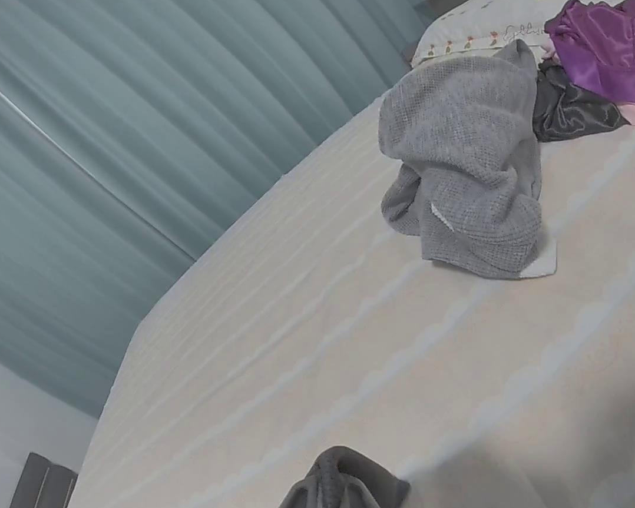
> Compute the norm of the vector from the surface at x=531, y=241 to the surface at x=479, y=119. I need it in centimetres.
11.2 centimetres
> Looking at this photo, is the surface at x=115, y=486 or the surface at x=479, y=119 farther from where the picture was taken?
The surface at x=115, y=486
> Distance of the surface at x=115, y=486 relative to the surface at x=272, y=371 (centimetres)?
42.6 centimetres
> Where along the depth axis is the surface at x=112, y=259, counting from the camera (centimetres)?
138.9 centimetres
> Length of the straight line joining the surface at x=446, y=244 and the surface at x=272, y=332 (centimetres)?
23.7 centimetres
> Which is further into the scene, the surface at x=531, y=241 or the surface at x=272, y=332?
The surface at x=272, y=332
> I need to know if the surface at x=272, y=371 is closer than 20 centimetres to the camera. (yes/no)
No
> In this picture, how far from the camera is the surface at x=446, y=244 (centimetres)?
22.8 centimetres
